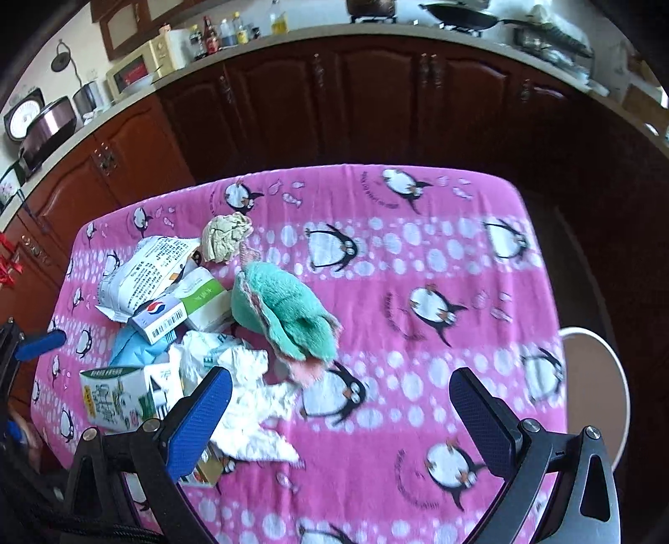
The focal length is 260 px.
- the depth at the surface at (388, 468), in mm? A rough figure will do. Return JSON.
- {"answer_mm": 157}
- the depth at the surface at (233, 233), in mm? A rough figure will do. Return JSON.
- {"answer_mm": 259}
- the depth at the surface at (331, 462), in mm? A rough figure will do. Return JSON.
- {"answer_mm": 165}
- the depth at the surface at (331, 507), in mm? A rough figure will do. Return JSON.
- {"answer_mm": 144}
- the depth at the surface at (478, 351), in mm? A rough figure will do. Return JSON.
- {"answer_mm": 195}
